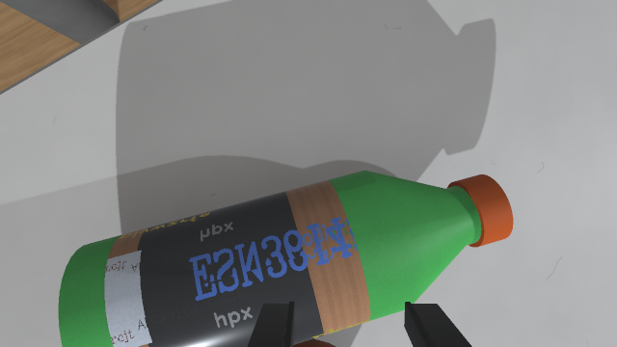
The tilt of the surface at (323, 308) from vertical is 73 deg.
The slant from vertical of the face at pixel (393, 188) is 28 deg.
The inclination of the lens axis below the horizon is 81 deg.
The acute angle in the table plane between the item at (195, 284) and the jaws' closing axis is 14 deg.
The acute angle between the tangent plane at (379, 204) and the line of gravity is 48 deg.
